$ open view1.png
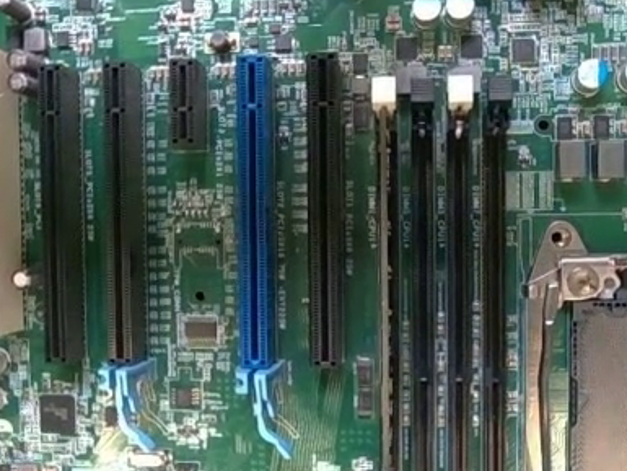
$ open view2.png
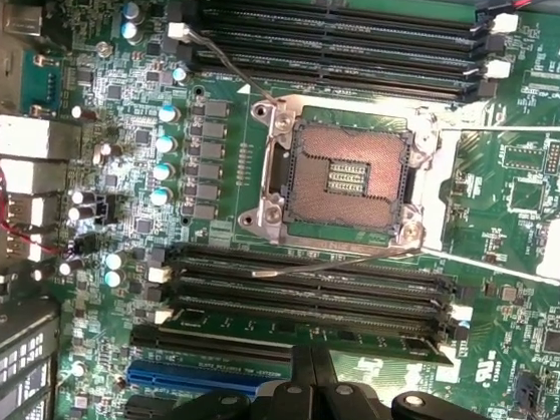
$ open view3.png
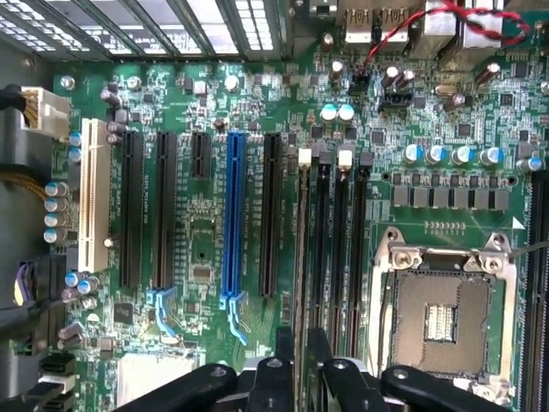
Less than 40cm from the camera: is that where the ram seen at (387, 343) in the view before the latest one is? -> Yes.
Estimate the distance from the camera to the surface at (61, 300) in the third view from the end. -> Around 19.5cm.
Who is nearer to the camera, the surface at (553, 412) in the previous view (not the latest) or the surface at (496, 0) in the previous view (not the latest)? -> It looks like the surface at (496, 0) in the previous view (not the latest) is nearer.
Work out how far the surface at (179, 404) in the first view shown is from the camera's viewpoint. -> Depth: 19.8cm.
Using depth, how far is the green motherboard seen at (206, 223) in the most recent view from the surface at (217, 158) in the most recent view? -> roughly 3.8cm
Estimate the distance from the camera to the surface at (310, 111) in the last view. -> Roughly 19.1cm from the viewpoint.
